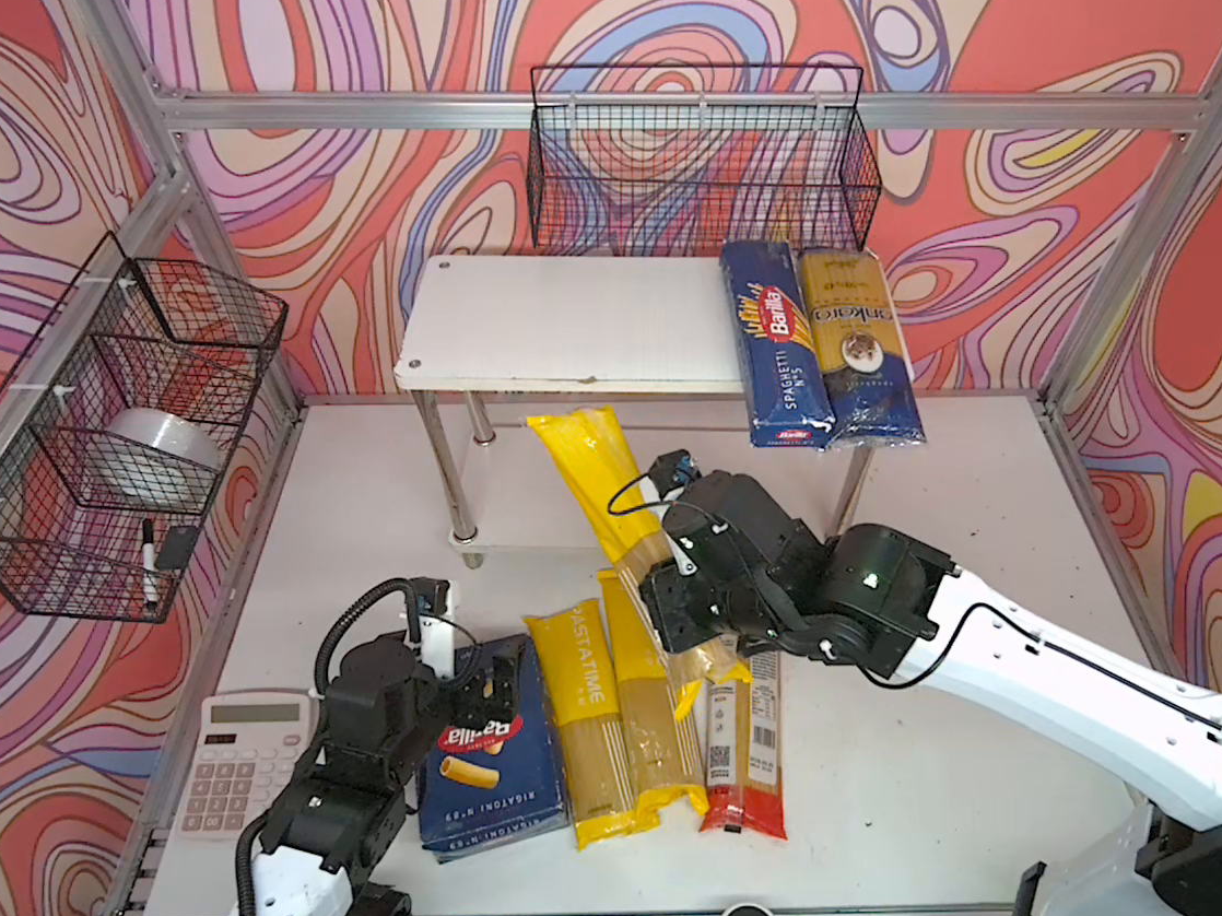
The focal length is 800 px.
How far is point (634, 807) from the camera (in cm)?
82.3
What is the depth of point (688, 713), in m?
0.665
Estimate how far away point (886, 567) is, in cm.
48.5
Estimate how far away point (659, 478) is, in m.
0.628
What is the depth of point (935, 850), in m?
0.827
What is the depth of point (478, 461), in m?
1.102
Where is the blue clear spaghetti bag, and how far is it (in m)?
(877, 402), 0.707 m
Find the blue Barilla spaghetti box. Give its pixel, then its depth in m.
(788, 408), 0.689 m
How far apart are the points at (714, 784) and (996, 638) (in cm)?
46.5
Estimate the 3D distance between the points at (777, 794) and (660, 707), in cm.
15.2
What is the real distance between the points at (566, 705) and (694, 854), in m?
0.205
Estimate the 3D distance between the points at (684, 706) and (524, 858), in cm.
30.6
